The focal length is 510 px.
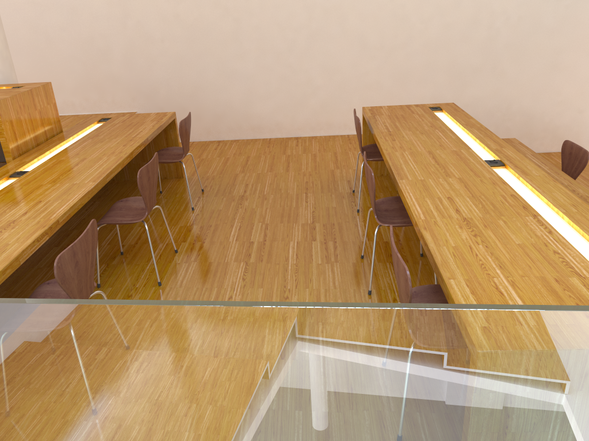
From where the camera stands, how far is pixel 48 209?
2489mm

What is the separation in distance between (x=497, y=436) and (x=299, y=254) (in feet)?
6.29

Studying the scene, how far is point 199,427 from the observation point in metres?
1.53

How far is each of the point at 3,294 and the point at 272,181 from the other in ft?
7.48

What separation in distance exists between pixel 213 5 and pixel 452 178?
148 inches

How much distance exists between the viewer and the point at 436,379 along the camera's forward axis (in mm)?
1364

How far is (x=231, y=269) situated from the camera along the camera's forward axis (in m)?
3.09

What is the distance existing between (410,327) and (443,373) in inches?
6.9

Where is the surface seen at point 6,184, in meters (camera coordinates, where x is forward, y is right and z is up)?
(2.96, -1.67, 0.21)

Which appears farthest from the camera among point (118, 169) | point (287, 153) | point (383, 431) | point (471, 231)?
point (287, 153)

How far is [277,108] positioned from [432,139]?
9.07ft

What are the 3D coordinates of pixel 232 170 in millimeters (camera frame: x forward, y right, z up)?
(4843, -587, 478)

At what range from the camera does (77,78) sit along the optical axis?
5.63 metres

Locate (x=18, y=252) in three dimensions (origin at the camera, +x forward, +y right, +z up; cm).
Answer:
(207, -112, -13)

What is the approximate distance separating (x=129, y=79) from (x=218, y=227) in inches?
112

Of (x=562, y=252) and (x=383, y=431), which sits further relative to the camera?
(x=562, y=252)

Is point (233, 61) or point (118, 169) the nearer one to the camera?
point (118, 169)

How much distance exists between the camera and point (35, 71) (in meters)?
5.61

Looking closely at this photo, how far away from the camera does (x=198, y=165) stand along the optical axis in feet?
16.5

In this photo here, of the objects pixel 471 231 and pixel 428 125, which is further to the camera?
pixel 428 125

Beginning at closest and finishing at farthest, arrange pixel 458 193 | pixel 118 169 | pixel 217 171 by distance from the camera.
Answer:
1. pixel 458 193
2. pixel 118 169
3. pixel 217 171

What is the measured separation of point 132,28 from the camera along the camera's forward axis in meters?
5.41

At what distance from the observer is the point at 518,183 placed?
8.35 feet
